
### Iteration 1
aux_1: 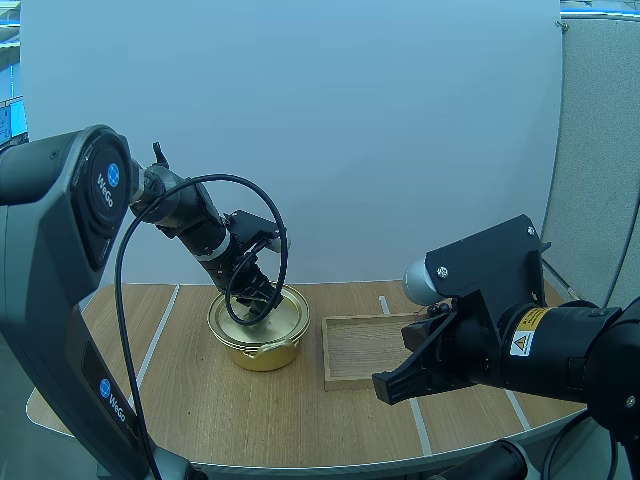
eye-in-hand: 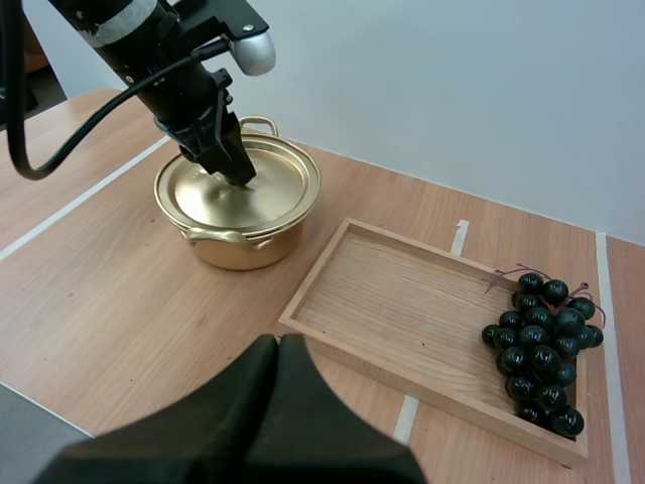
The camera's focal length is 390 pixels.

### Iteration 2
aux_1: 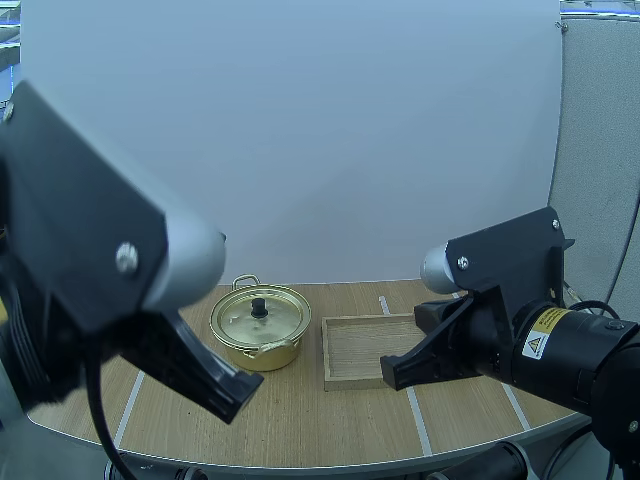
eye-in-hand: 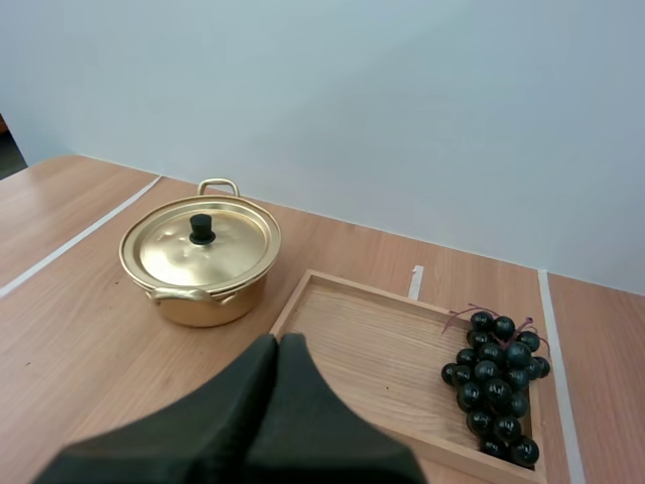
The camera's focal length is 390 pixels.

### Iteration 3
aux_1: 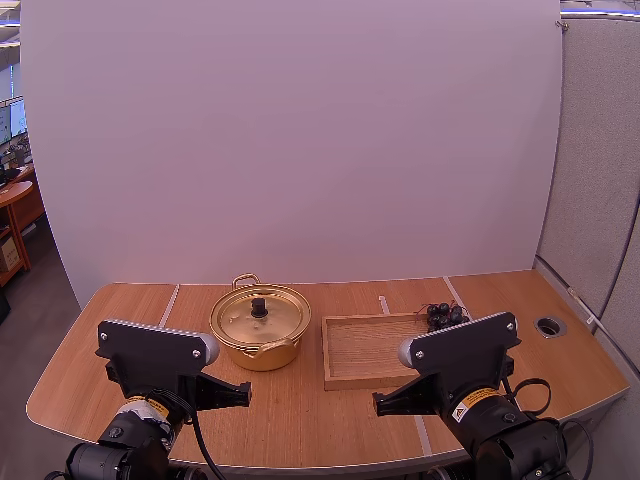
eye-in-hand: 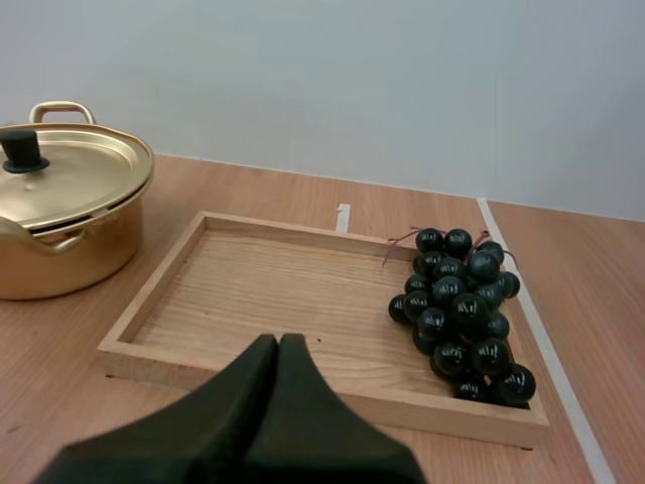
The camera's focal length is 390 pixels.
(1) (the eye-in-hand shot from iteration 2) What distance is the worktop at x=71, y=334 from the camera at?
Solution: Close to 40.4 cm.
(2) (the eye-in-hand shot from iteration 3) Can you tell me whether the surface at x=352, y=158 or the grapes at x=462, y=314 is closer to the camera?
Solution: Closer: the grapes at x=462, y=314
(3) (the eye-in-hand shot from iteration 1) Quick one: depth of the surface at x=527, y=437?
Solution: 29.9 cm.
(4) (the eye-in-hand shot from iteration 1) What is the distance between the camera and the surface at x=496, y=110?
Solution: Estimated at 45.0 cm.
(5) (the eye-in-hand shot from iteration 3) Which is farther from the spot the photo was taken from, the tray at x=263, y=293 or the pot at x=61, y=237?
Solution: The tray is further.
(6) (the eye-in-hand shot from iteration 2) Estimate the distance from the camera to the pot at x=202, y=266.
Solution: Maybe 39.2 cm.
